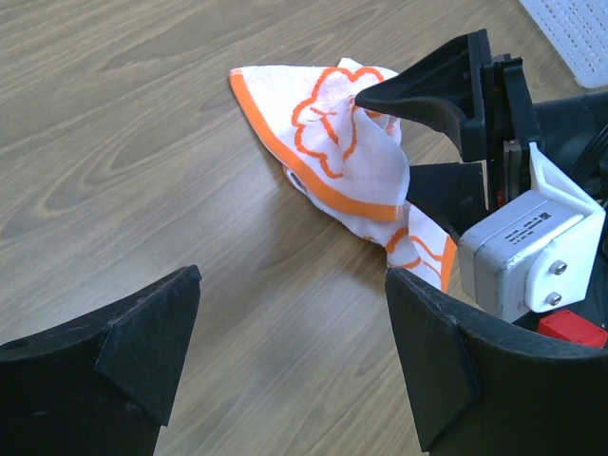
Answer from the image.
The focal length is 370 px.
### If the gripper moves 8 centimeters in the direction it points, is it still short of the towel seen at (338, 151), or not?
Yes

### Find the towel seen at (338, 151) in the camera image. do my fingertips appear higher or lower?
Lower

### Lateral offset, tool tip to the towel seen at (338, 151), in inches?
1.4 inches right

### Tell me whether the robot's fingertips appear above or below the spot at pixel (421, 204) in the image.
Below

